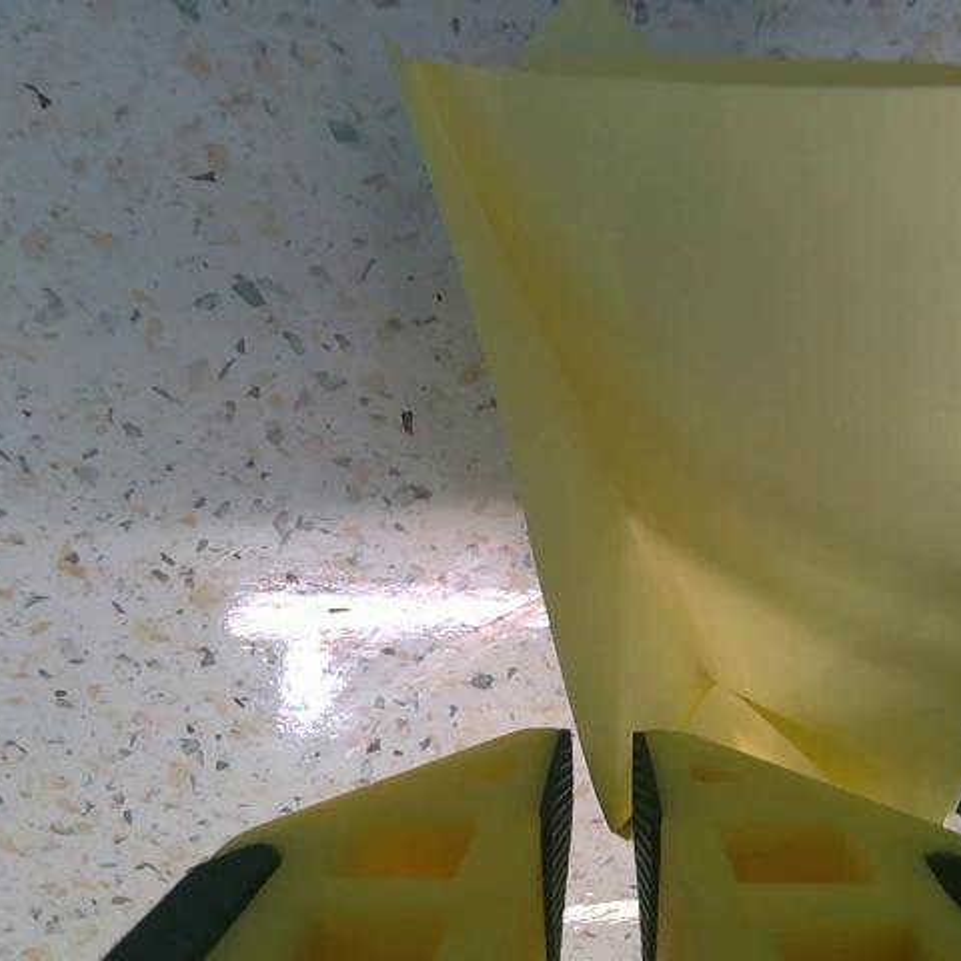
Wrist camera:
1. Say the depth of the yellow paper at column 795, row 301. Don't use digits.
Nine centimetres.
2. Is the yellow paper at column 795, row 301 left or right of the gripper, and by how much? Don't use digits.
Right two centimetres.
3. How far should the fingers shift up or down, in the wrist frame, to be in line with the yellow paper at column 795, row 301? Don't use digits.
Up five centimetres.
